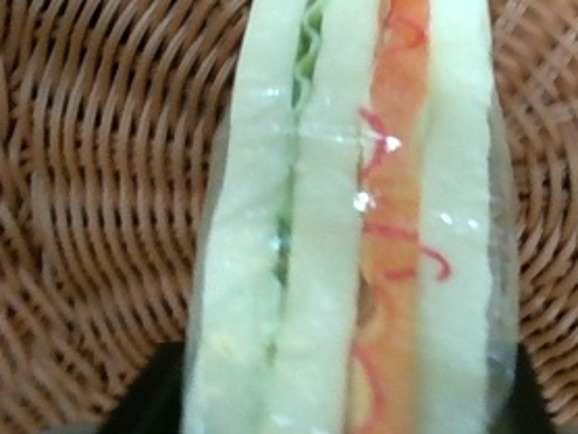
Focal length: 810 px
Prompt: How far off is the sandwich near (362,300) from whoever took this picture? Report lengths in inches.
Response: roughly 5.5 in

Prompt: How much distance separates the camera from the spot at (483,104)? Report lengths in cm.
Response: roughly 14.8 cm

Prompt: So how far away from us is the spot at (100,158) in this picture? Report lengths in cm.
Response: roughly 22.2 cm

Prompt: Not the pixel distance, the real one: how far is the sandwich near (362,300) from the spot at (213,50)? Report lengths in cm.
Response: roughly 9.6 cm

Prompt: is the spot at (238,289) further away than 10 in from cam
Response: no

